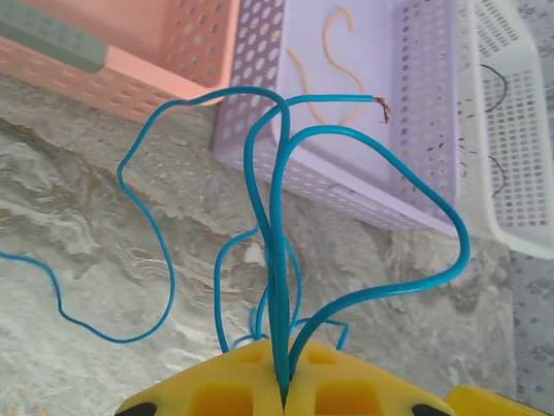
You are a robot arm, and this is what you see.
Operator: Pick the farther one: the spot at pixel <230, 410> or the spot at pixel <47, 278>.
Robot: the spot at pixel <47, 278>
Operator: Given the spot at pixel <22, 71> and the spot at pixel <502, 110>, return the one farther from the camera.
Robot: the spot at pixel <502, 110>
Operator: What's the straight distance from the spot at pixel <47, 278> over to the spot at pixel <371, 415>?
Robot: roughly 0.211 m
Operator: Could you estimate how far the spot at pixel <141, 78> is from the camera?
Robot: roughly 0.188 m
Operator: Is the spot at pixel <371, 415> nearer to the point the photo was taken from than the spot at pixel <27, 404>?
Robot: yes
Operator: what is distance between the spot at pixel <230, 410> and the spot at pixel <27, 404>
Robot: roughly 0.193 m
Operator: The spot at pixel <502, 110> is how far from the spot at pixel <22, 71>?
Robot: roughly 0.662 m
